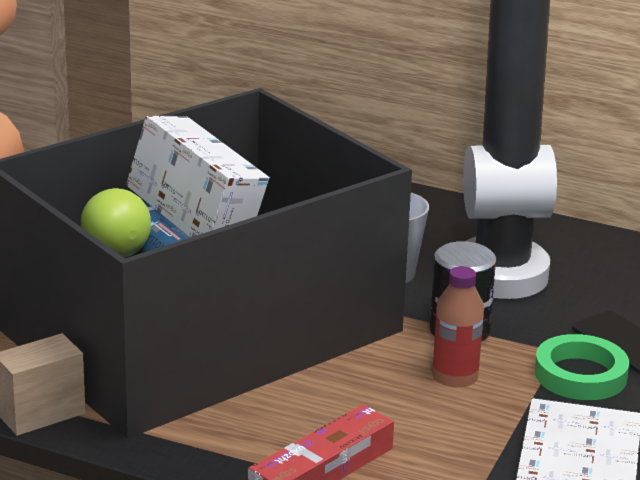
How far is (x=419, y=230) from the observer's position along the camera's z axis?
2213mm

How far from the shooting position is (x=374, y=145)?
251.7 cm

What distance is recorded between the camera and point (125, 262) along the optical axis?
1.819m

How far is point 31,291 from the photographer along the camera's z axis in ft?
6.604

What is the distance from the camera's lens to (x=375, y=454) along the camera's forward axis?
189.3 cm

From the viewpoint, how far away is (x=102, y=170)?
2126 mm

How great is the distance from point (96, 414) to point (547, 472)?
20.06 inches

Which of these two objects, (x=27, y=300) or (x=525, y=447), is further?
(x=27, y=300)

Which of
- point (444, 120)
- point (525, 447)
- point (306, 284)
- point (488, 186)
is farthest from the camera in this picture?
point (444, 120)

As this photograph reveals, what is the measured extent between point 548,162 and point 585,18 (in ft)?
0.808

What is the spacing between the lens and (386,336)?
212.6 centimetres

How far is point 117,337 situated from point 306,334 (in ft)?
0.853

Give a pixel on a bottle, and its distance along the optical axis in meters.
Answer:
[458,331], 1.995 meters

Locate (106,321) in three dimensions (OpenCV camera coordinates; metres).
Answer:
(-0.231, 0.088, 1.882)

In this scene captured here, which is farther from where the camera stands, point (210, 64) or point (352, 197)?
point (210, 64)

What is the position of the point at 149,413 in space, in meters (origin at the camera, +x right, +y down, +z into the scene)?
(-0.189, 0.192, 1.924)

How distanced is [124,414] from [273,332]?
0.203 metres

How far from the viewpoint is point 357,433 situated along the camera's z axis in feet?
6.145
